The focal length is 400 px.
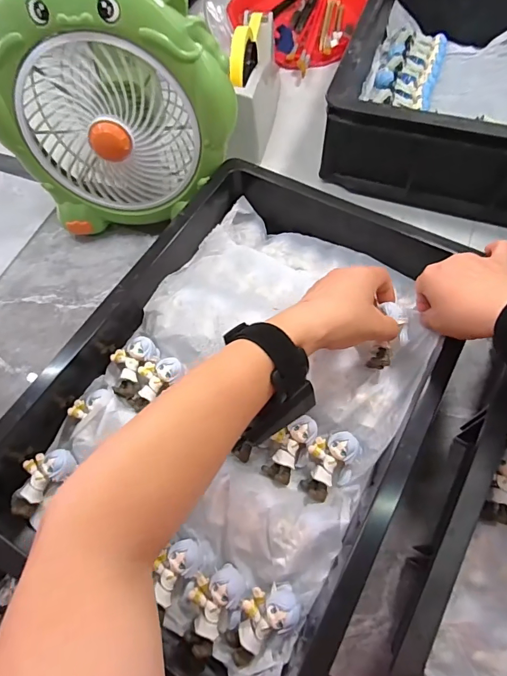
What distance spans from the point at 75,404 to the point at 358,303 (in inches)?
10.74

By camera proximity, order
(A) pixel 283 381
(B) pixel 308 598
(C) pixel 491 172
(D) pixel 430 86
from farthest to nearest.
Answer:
1. (D) pixel 430 86
2. (C) pixel 491 172
3. (B) pixel 308 598
4. (A) pixel 283 381

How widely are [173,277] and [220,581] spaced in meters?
0.29

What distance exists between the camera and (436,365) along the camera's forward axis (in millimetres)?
354

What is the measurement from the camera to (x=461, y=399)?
1.407ft

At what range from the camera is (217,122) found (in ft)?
1.38

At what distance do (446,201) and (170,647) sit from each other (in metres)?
0.58

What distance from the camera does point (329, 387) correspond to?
382 mm

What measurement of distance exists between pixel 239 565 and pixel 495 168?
50.2 cm

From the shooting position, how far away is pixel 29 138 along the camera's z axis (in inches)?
16.85

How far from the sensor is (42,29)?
0.35 m

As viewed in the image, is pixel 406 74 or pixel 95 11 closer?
pixel 95 11

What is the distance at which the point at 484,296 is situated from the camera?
1.000 feet

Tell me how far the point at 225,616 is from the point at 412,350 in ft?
0.94

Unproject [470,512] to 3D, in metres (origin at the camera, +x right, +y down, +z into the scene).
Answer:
(0.160, 0.130, 0.295)

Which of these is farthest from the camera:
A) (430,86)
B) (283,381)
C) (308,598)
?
(430,86)

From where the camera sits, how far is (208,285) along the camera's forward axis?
1.460ft

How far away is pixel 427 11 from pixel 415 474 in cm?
72.2

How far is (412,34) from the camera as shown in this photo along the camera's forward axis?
2.195 ft

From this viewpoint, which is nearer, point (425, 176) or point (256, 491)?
point (256, 491)

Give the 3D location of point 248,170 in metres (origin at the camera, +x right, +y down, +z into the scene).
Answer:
(-0.006, -0.185, 0.458)

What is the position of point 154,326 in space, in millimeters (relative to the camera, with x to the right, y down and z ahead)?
(-101, -11, 413)
